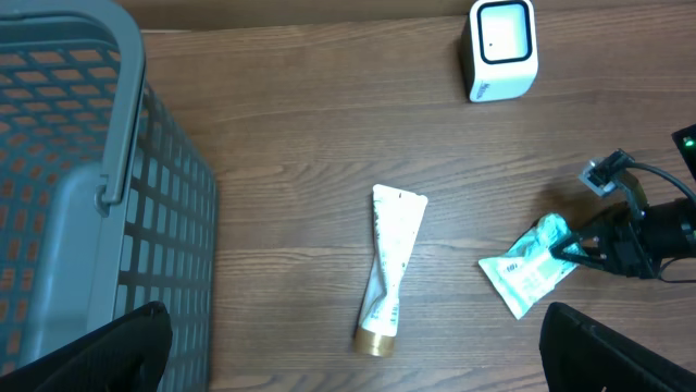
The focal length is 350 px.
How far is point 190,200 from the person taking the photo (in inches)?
15.59

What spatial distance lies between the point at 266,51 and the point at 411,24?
0.244 m

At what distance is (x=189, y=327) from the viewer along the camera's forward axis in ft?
1.252

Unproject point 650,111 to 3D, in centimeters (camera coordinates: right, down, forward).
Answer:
(45.2, -12.9, 52.5)

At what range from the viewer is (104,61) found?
1.042 feet

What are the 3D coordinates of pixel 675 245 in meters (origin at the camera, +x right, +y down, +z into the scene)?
(0.325, 0.048, 0.348)

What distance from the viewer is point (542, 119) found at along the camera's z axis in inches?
20.84

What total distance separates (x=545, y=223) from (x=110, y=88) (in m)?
0.533

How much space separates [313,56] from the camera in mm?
576

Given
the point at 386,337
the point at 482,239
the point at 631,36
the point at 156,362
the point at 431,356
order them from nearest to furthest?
the point at 156,362
the point at 386,337
the point at 431,356
the point at 482,239
the point at 631,36

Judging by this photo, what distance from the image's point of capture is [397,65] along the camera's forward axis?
56.4 centimetres

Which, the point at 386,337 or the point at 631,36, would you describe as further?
the point at 631,36

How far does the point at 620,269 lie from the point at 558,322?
15.42 inches

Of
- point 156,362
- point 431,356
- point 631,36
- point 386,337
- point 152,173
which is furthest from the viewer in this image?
point 631,36

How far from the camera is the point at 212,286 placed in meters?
0.484

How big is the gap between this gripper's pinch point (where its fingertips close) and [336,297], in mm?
393

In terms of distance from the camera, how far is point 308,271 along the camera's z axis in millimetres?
485

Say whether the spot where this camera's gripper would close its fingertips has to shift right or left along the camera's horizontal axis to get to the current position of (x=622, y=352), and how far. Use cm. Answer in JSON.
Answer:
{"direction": "right", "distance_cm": 5.2}

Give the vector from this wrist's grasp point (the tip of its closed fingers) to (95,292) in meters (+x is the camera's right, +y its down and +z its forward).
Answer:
(-0.161, 0.027, 0.126)

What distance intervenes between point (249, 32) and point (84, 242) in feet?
1.349

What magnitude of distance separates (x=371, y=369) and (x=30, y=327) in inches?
17.48

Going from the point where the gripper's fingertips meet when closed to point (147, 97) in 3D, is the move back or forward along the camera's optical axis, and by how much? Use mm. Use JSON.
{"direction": "forward", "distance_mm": 203}

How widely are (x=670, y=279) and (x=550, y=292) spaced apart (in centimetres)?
15.8

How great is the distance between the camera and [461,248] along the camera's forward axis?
48.4 centimetres

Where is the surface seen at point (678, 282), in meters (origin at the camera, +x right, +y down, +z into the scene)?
(0.431, 0.112, 0.459)

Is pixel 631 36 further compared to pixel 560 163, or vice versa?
pixel 631 36
